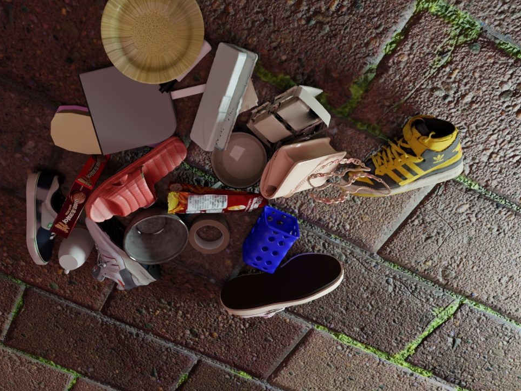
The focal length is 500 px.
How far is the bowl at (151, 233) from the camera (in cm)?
110.9
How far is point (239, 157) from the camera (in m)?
0.983
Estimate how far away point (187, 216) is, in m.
1.093
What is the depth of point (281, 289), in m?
1.119
